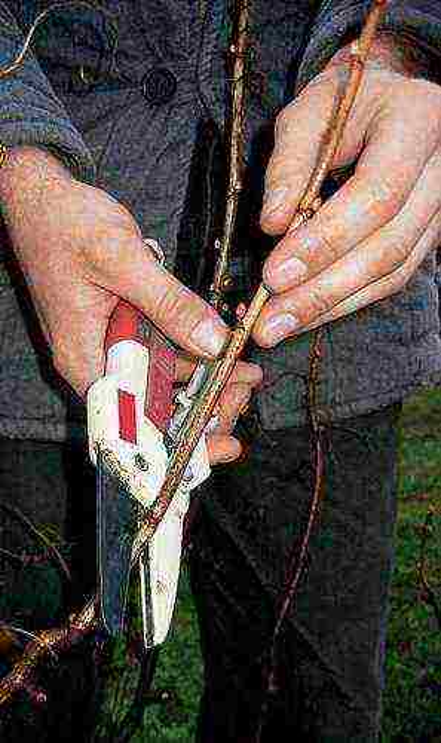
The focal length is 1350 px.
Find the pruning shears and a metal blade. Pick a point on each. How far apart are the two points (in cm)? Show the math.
Pruning shears: at (138, 467), depth ≈ 57.6 cm
Metal blade: at (115, 546), depth ≈ 56.9 cm
Gap in the image plane ≈ 3.4 cm
Depth gap = 57.6 - 56.9 = 0.7 cm
Straight-line distance = √(gap in the image plane² + depth gap²) = √(3.4² + 0.7²) = 3.5 cm
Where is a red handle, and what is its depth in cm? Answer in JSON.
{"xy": [156, 360], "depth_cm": 59.9}
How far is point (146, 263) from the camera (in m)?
0.583
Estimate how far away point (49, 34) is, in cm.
72.2
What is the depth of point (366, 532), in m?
0.785
